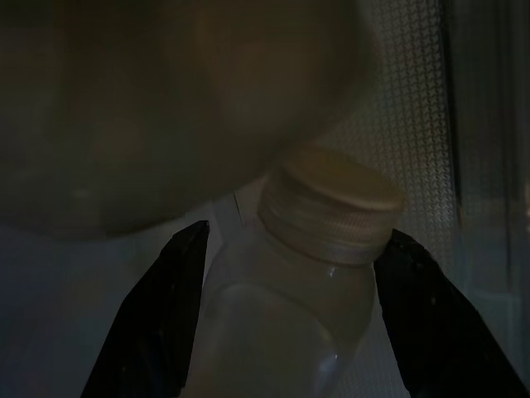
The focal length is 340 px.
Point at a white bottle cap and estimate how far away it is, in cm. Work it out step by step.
Location: (326, 205)
Endpoints: (270, 177), (389, 237)
Size in pixels = √((389 - 270)² + (237 - 177)²) = 133 px
True size ≈ 3.3 cm
Distance = focal length · true size / size in pixels = 340 · 3.3 / 133 = 8.4 cm
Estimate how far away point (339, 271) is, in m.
0.09
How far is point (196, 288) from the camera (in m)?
0.09
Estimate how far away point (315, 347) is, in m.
0.09
